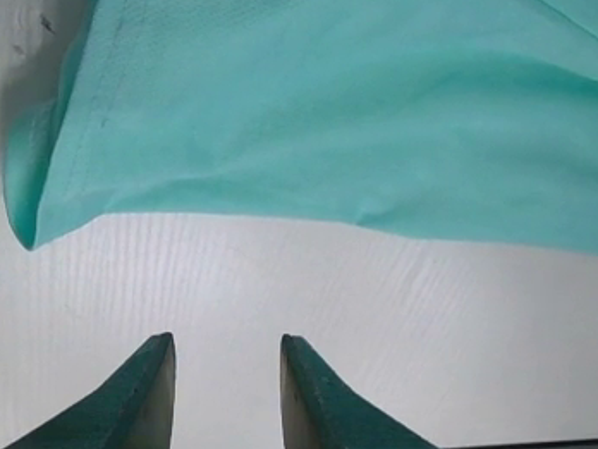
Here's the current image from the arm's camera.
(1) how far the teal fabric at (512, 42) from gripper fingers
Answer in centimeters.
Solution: 16.2 cm
